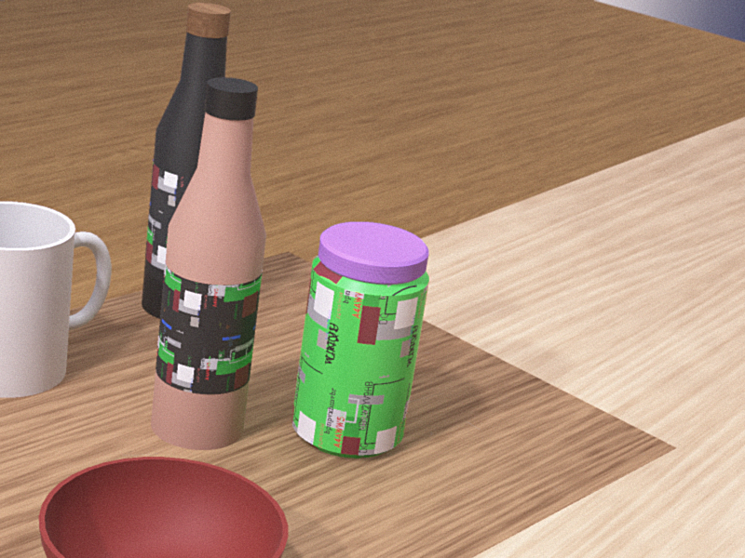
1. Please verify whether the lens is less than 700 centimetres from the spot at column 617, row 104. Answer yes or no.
Yes.
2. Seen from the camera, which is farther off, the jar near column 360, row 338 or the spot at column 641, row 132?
The spot at column 641, row 132.
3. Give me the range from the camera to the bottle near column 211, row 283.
88.7 centimetres.
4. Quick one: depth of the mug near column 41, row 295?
94.2 centimetres.
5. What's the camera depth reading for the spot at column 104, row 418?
95.2 centimetres.
